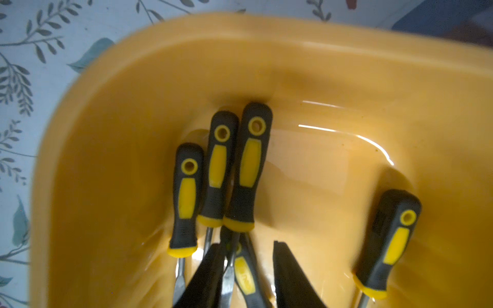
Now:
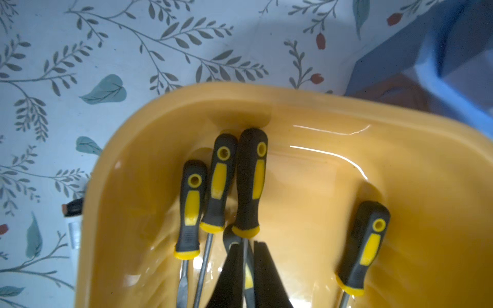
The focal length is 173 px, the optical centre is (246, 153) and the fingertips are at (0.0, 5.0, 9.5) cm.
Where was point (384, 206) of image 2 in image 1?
[413, 196]
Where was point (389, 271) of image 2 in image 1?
[420, 271]
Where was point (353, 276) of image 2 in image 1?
[374, 276]
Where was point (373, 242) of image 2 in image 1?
[400, 237]
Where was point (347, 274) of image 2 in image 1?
[366, 274]
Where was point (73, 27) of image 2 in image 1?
out of view
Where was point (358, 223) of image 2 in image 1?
[381, 215]
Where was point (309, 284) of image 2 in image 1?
[320, 284]
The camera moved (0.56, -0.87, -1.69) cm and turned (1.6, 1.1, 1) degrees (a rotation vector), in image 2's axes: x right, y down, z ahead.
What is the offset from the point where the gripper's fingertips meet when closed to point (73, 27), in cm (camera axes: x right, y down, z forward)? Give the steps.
Match in image 1: out of view, so can't triangulate
Depth ~ 11.7 cm
Right of the camera ~ -11.7 cm
Down from the camera ~ -8.1 cm
From the fingertips = (right, down, depth) - fingertips = (-11.7, -8.1, 11.7) - (0.0, 5.0, 9.5) = (-11.7, -13.1, 2.2) cm
Between the fingers? no
